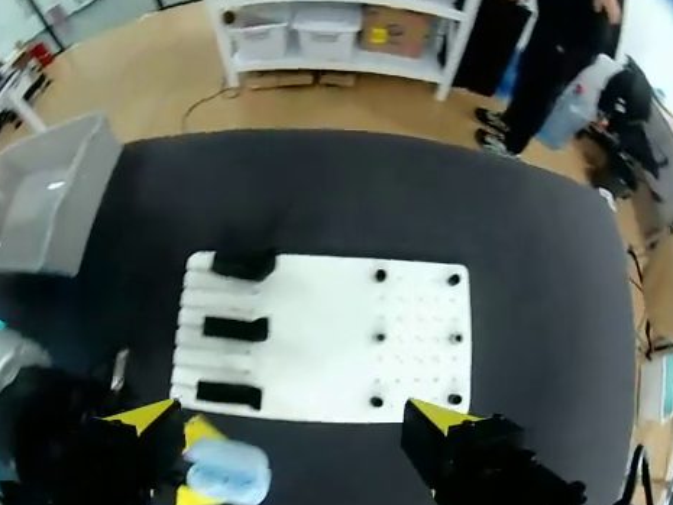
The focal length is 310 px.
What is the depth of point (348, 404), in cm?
26.8
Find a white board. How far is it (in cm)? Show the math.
Position in the image: (337, 339)
Opposite edges: (318, 421), (327, 256)
Span in pixels = √((327 − 318)² + (421 − 256)²) = 165 px
Physical span ≈ 15.9 cm
Depth = focal length × physical span / span in pixels = 310 × 15.9 / 165 = 29.9 cm
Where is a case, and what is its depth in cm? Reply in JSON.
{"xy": [227, 472], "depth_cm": 14.8}
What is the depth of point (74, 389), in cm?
16.6
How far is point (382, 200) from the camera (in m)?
0.323
